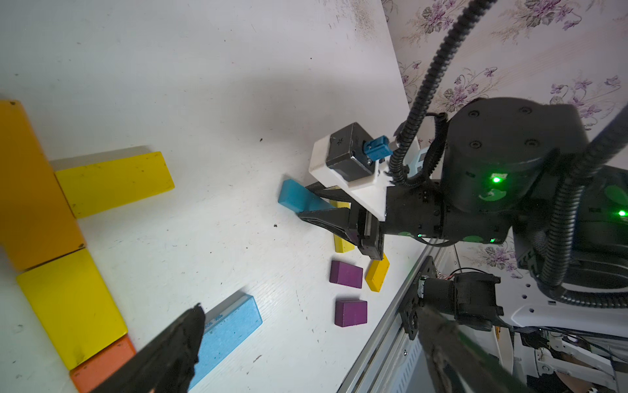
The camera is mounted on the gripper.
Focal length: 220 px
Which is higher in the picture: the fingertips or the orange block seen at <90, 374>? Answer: the fingertips
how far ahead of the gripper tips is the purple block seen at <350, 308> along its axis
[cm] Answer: 14.6 cm
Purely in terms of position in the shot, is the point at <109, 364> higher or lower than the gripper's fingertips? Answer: lower
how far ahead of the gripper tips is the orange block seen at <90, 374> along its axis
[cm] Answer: 1.3 cm
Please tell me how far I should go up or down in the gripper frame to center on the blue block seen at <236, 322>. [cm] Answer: down 10.0 cm
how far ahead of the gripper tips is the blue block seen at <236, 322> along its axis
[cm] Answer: 6.7 cm
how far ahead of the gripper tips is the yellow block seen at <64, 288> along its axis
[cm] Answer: 3.3 cm
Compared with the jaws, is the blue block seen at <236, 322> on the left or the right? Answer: left
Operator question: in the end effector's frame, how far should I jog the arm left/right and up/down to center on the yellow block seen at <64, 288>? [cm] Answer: left 15.0 cm, down 2.1 cm
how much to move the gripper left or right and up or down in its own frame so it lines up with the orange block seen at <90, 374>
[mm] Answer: left 138 mm, down 69 mm
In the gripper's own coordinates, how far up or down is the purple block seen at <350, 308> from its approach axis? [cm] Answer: down 18.7 cm
